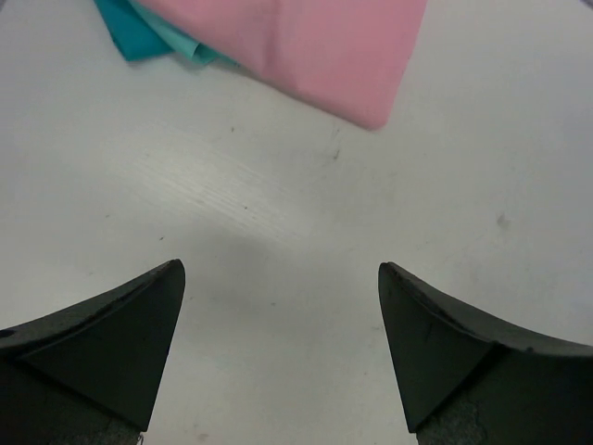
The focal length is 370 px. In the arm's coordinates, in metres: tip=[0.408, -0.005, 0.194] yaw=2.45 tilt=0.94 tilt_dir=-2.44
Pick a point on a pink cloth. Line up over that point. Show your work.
Pink cloth: pixel (336, 55)
Spot straight below the gripper: (244, 251)
Gap right in the picture ≈ 0.071 m
Gap up in the picture ≈ 0.165 m
Picture right, in the arm's axes = (cos(yaw), sin(yaw)) = (cos(2.45), sin(2.45)) = (-0.770, 0.638)
Picture up, in the arm's axes = (-sin(yaw), cos(yaw)) = (-0.638, -0.770)
Move = gap right * picture right + gap up * picture up = 0.071 * (-0.770, 0.638) + 0.165 * (-0.638, -0.770) = (-0.160, -0.082) m
Goal = tip + move = (0.408, -0.005) + (-0.160, -0.082) = (0.248, -0.087) m
Length of the move = sqrt((-0.160)^2 + (-0.082)^2) = 0.180 m
Lined up already (within 0.02 m)? 0.180 >= 0.02, so no
